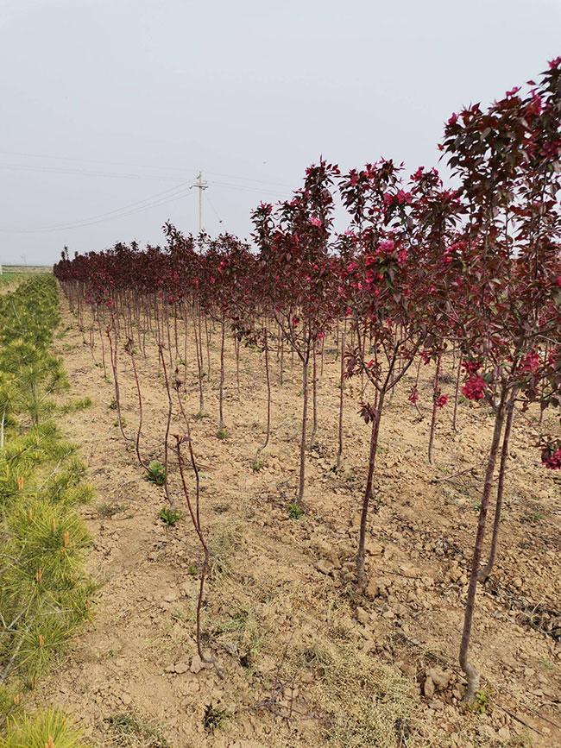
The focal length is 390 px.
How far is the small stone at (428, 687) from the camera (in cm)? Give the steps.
Edges: (429, 676), (427, 698)
Physical size ~ 15.3 cm
Size in pixels = sqrt((429 - 427)**2 + (698 - 676)**2) = 22 px
Distance = focal length * physical size / size in pixels = 390 * 15.3 / 22 = 271.2 cm
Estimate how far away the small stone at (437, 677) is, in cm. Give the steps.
Edges: (429, 668), (446, 688)
Physical size ~ 19.0 cm
Size in pixels = sqrt((446 - 429)**2 + (688 - 668)**2) = 26 px
Distance = focal length * physical size / size in pixels = 390 * 19.0 / 26 = 285.0 cm
